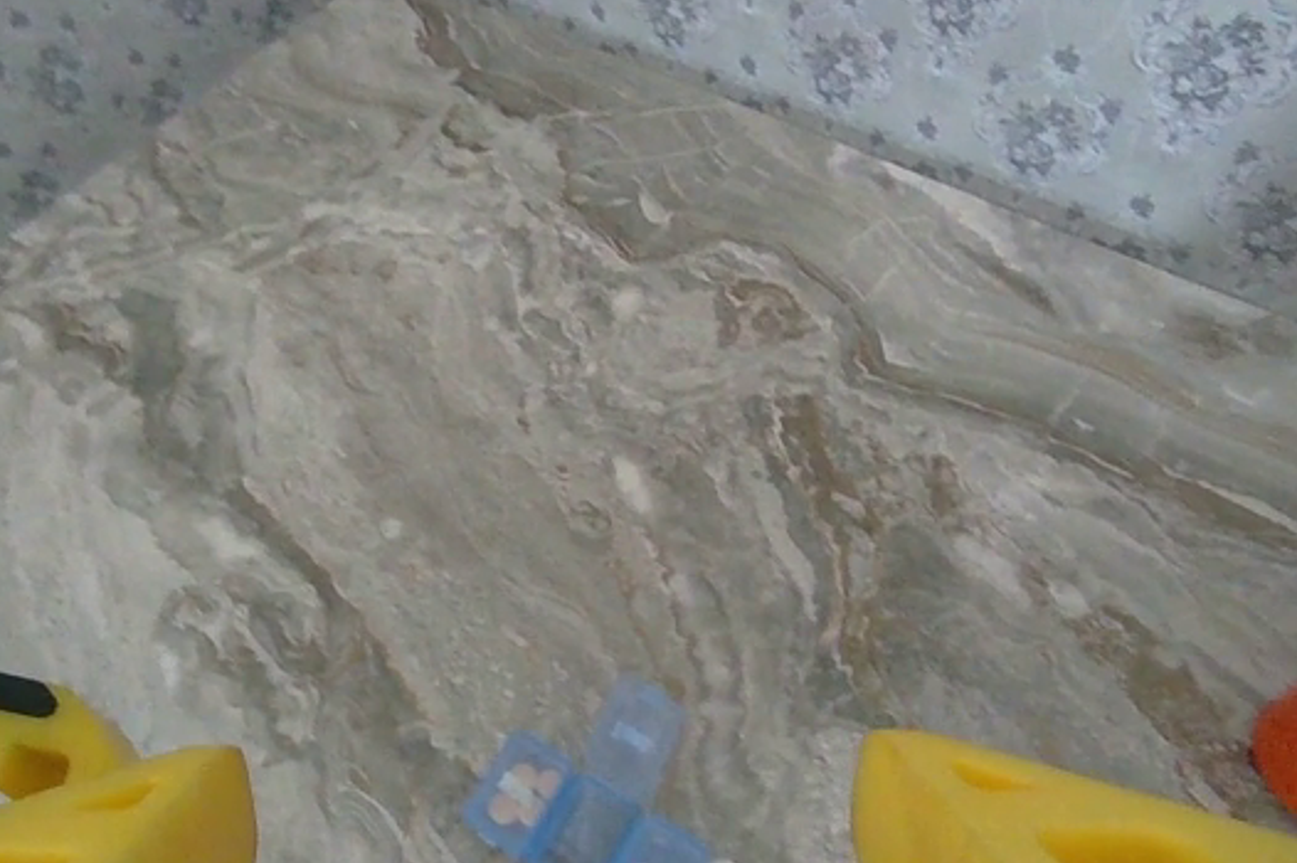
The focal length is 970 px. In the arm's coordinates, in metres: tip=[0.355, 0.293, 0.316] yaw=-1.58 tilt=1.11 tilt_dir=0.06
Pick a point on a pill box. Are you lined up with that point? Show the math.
Pill box: at (649, 849)
Spot straight below the gripper: below the picture
Error right in the picture ≈ -0.003 m
Error up in the picture ≈ 0.059 m
Picture right, in the arm's axes = (cos(yaw), sin(yaw)) = (cos(-1.58), sin(-1.58)) = (-0.009, -1.000)
Picture up, in the arm's axes = (-sin(yaw), cos(yaw)) = (1.000, -0.009)
Move = error right × picture right + error up × picture up = -0.003 × (-0.009, -1.000) + 0.059 × (1.000, -0.009) = (0.059, 0.002) m
New position = tip + move = (0.355, 0.293) + (0.059, 0.002) = (0.414, 0.295) m
Length of the move = √(0.059² + 0.002²) = 0.059 m
Lined up (within 0.02 m)? 0.059 ≥ 0.02, so no
